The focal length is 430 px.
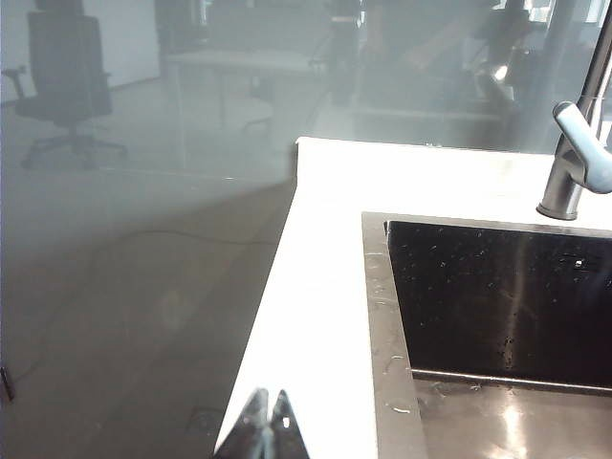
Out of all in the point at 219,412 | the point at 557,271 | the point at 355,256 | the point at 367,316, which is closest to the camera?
the point at 367,316

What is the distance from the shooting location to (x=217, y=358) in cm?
77.0

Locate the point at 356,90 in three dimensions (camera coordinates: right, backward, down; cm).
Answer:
(5.5, -56.9, -18.4)

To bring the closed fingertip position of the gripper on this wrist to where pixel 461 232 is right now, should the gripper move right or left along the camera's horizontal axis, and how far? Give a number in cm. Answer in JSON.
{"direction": "right", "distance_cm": 17.1}

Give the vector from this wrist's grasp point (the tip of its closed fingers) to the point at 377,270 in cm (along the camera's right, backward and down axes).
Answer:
(6.4, -27.9, -0.4)

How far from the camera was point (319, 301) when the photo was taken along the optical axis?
1.073 ft

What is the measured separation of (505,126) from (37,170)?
2.174ft

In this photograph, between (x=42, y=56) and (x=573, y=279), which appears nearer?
(x=573, y=279)

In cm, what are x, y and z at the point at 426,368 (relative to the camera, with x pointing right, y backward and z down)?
(14.0, -54.4, 17.2)

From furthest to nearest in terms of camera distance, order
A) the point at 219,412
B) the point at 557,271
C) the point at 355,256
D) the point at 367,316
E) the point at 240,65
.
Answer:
the point at 219,412 → the point at 240,65 → the point at 557,271 → the point at 355,256 → the point at 367,316

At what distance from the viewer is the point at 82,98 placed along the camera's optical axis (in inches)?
23.34

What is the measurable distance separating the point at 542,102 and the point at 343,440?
1.697 ft

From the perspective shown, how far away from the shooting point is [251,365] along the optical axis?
259 mm

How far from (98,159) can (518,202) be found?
58.7 cm

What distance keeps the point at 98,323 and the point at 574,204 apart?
746 mm

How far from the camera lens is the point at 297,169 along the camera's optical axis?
606 millimetres

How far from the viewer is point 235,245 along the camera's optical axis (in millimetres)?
673

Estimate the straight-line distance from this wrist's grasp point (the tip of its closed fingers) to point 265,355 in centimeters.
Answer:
17.8

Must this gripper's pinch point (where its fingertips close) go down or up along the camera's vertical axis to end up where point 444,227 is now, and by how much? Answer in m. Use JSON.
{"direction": "up", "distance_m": 0.042}

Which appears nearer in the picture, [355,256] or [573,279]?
[355,256]

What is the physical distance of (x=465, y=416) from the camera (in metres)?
0.477

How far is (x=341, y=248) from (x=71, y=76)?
17.59 inches

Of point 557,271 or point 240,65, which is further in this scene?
point 240,65

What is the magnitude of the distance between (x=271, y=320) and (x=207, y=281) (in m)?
0.427

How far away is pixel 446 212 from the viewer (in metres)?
0.536

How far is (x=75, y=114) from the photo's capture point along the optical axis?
0.602 m

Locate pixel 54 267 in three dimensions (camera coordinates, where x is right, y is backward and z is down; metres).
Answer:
(-0.422, -0.708, 0.059)
